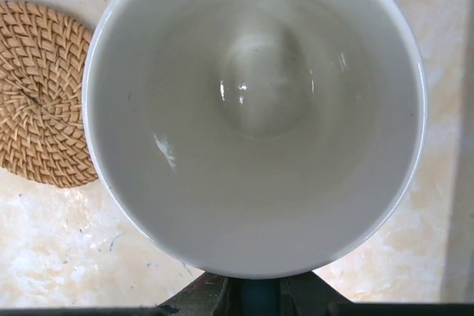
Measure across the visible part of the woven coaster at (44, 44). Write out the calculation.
Physical size ≈ 9.6 cm
Edges: (48, 8), (48, 183)
Apparent size = 183 - 8 = 175 px
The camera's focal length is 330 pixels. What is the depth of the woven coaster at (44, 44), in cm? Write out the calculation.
Distance from the camera = focal length * physical size / apparent size = 330 * 9.6 / 175 = 18.1 cm
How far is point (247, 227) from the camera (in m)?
0.100
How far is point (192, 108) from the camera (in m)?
0.121
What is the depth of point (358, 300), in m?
0.251
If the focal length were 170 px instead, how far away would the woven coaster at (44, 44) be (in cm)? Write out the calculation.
Distance from the camera = focal length * physical size / apparent size = 170 * 9.6 / 175 = 9.3 cm
